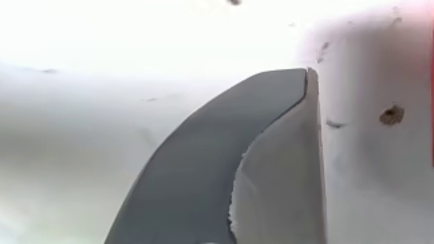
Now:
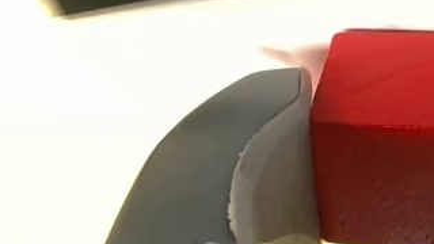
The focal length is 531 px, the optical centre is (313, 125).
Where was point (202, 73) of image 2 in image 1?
[164, 25]
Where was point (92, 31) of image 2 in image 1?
out of view
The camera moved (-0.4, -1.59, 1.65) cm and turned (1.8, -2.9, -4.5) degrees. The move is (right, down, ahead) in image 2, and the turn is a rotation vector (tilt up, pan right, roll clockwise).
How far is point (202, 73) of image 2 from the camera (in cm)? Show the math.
Match in image 1: (164, 25)
Lens distortion: small
Corrected for the turn = (164, 25) rotated by (-1.8, 2.9, 4.5) degrees = (201, 33)
Disparity in y = 33 − 73 = -40 px
Pixels from centre = 33 − 125 = -92 px
Depth = (focal length × move down − pixels from centre × move ahead) / disparity = (531 × (-1.59) − (-92) × 1.65) / (-40) = (-844.29 − (-151.8)) / (-40) = -692.49 / (-40) = 17.3 cm
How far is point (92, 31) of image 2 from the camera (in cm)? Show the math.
Match in image 1: out of view, so can't triangulate
Depth by eye ≈ 17.2 cm
